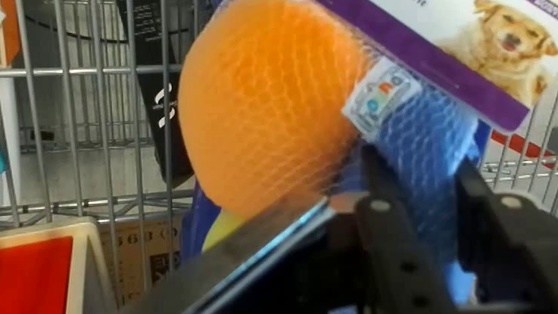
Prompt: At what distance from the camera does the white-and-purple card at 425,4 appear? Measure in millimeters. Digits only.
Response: 163

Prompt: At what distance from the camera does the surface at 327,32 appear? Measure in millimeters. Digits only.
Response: 155

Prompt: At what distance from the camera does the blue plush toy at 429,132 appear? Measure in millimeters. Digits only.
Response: 146

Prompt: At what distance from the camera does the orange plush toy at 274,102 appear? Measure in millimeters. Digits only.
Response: 155

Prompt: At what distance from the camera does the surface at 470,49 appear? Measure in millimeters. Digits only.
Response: 154

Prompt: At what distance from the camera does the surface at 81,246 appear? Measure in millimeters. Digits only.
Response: 372

